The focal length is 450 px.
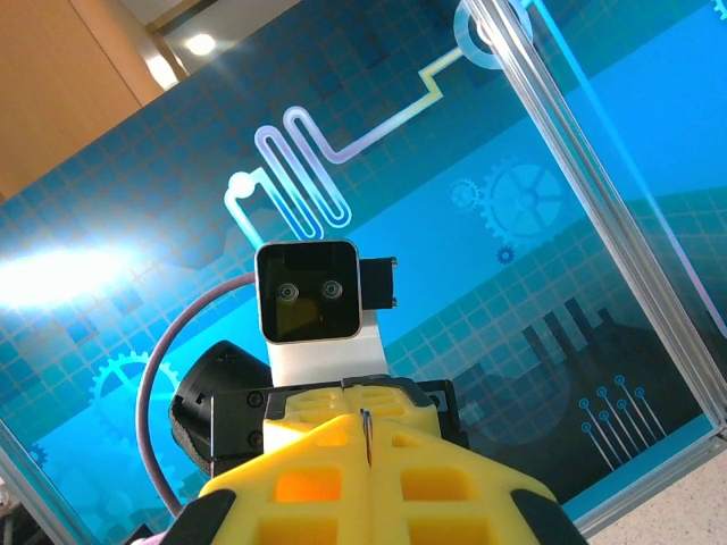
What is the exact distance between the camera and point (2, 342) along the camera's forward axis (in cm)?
70.6

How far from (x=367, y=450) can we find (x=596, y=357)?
2.618 feet

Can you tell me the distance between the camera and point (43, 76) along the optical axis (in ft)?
4.908

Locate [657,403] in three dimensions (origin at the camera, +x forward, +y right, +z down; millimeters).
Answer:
(770, 511, 222)

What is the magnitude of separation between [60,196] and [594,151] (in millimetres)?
838

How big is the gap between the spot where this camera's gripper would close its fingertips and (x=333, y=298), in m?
0.096

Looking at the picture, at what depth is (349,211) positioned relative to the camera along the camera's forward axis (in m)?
0.716

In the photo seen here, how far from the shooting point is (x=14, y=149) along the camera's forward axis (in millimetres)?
1507

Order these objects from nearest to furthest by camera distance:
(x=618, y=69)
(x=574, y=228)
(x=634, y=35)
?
1. (x=634, y=35)
2. (x=618, y=69)
3. (x=574, y=228)

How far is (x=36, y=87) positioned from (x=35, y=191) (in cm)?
113.1

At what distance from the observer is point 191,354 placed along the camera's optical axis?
0.725m

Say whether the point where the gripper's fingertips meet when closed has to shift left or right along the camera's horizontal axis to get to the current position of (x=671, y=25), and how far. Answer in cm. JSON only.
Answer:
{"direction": "right", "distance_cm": 32.3}

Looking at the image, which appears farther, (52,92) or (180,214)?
(52,92)

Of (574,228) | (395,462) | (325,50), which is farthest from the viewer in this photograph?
(574,228)

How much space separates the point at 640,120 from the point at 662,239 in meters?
0.196

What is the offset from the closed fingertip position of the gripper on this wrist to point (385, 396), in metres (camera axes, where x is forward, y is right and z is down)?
(0.051, 0.005, 0.004)

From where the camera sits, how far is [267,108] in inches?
27.24

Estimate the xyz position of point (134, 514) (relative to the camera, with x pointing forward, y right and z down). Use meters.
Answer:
(0.742, -0.389, 0.402)

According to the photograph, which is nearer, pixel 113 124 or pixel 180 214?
pixel 180 214

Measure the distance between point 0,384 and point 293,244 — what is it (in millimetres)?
794

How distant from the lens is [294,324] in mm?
182

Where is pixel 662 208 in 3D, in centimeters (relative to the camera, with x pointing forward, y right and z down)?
(63.1, 42.6, -9.9)

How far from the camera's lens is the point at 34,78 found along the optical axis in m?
1.494

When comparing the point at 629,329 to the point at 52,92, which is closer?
the point at 629,329

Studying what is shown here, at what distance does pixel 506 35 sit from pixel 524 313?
1.456 ft

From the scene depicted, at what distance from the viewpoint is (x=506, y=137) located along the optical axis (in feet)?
2.350

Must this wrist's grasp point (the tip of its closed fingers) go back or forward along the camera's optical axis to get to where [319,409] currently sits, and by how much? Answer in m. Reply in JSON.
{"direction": "forward", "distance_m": 0.041}
